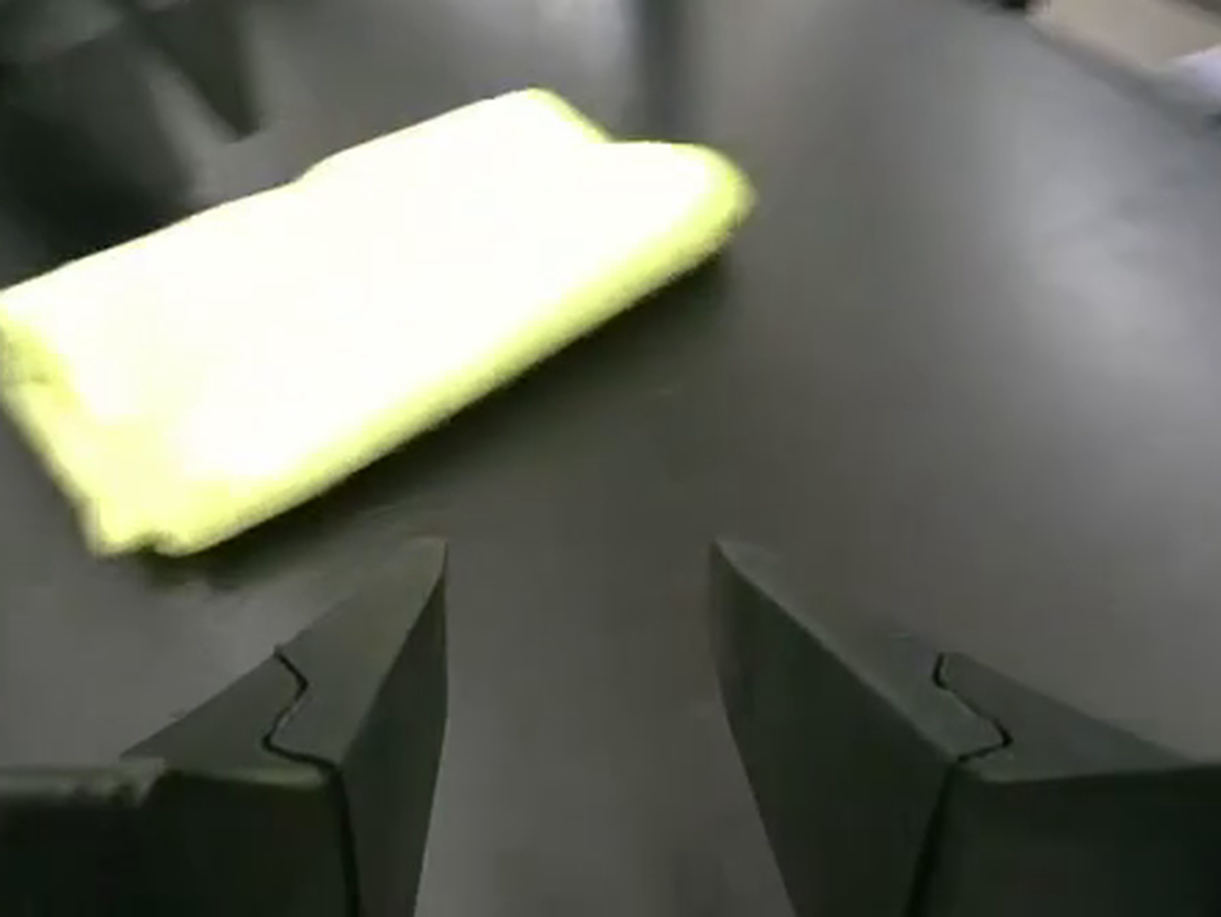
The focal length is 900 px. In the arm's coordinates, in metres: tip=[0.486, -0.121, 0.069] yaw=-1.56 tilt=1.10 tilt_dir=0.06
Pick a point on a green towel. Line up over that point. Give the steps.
Green towel: pixel (238, 352)
Spot straight below the gripper: (597, 802)
Error right in the picture ≈ -0.078 m
Error up in the picture ≈ 0.098 m
Picture right, in the arm's axes = (cos(yaw), sin(yaw)) = (cos(-1.56), sin(-1.56)) = (0.011, -1.000)
Picture up, in the arm's axes = (-sin(yaw), cos(yaw)) = (1.000, 0.011)
Move = error right · picture right + error up · picture up = -0.078 · (0.011, -1.000) + 0.098 · (1.000, 0.011) = (0.097, 0.079) m
Target = tip + move = (0.486, -0.121) + (0.097, 0.079) = (0.583, -0.042) m
Length of the move = √(0.097² + 0.079²) = 0.125 m
Already lined up (within 0.02 m)? 0.125 ≥ 0.02, so no
